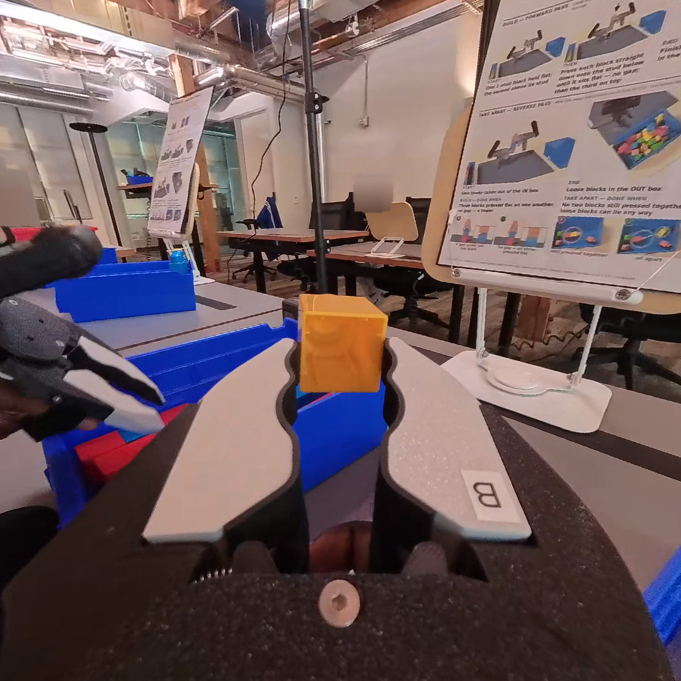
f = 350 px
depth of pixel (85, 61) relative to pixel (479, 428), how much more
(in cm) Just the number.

483.4

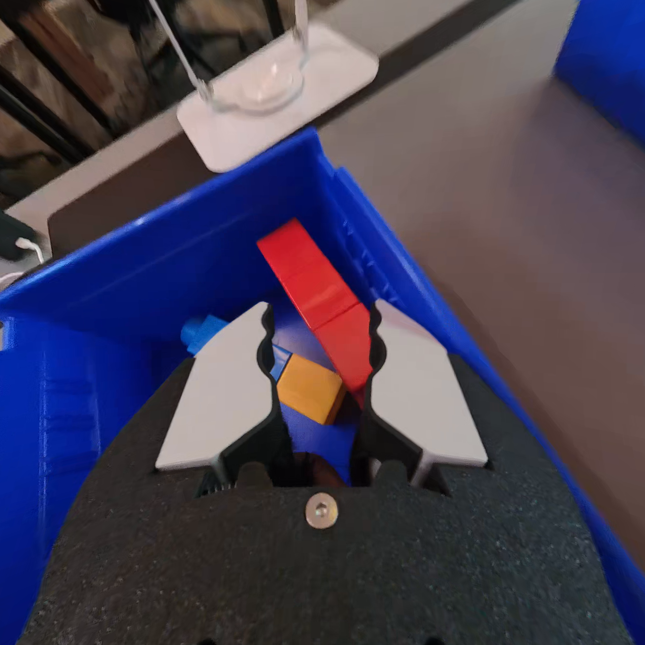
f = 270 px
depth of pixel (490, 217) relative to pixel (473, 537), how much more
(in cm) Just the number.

17.1

